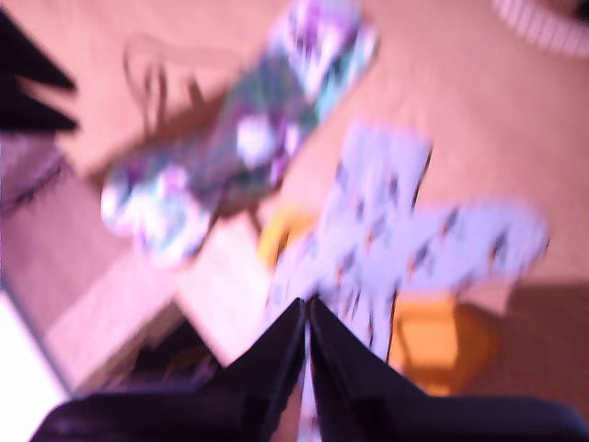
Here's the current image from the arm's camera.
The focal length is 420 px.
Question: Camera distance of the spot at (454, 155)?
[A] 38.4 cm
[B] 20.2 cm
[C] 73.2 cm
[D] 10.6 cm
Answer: A

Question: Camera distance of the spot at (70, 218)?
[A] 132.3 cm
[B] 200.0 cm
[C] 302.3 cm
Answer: A

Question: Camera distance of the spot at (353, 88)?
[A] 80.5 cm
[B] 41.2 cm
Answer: B

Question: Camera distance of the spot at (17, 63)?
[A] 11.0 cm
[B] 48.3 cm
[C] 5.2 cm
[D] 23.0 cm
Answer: D

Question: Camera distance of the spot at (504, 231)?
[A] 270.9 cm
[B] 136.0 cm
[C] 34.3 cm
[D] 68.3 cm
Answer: C

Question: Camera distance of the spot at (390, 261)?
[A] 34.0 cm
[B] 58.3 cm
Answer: A

